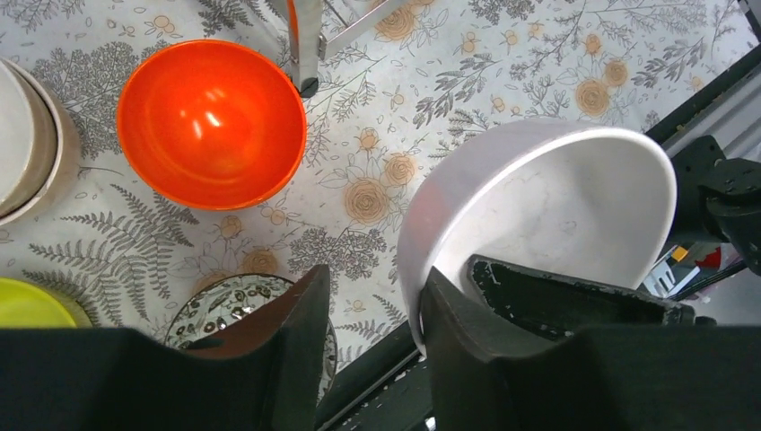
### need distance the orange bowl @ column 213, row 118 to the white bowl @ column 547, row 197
22.2 centimeters

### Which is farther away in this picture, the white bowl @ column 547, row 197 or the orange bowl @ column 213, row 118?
The orange bowl

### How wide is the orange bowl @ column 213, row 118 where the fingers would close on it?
11.2 centimeters

